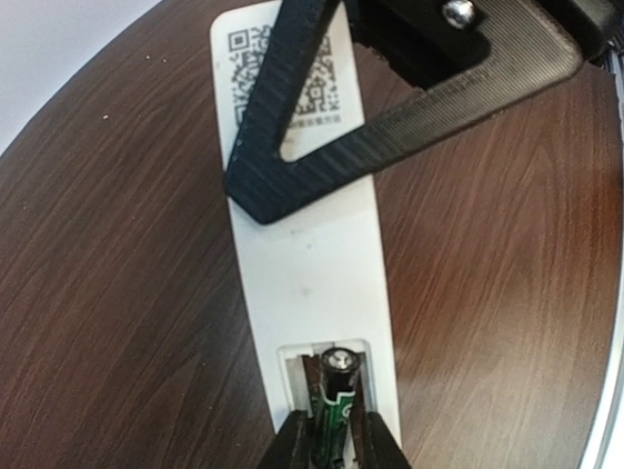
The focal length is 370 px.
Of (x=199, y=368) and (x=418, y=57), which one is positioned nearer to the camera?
(x=418, y=57)

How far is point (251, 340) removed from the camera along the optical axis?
24.1 cm

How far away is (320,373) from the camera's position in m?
0.090

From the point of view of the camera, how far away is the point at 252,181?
0.080 meters

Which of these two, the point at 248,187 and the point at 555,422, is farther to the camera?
the point at 555,422

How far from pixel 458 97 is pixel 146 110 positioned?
0.392 metres

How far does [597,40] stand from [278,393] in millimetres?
108

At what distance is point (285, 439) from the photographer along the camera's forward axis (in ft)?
0.251

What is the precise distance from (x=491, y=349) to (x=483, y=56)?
0.209 m

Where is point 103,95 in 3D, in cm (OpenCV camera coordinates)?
(-27.0, -17.8, 40.9)

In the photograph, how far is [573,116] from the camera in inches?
12.06

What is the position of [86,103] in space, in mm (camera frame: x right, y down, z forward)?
(-296, -168, 407)

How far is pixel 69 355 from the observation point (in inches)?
9.79

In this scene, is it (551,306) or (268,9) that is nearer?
(268,9)

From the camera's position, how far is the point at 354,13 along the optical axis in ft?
0.286

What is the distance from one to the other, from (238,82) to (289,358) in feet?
0.226

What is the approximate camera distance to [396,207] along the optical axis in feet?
0.909

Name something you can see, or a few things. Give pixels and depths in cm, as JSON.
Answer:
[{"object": "dark green battery", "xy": [335, 400], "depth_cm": 8.7}, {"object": "remote", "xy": [315, 278], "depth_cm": 8.6}]
